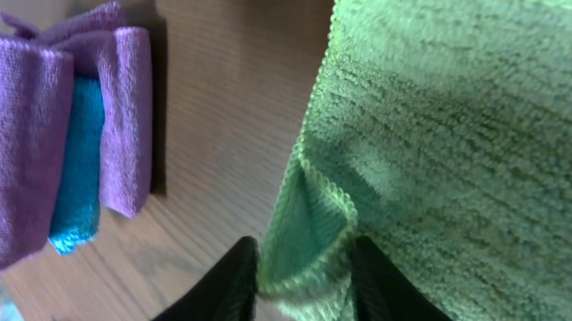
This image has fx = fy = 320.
**Question:** Measured horizontally, which side edge of the photo is a shorter distance from the purple cloth located at (90, 47): left or right?
(1) left
(2) right
**Answer:** (1)

**Question:** Suppose you stand behind the camera facing the same way. Which shoulder, left or right, is the purple cloth located at (90, 47) farther from?
(1) right
(2) left
**Answer:** (1)

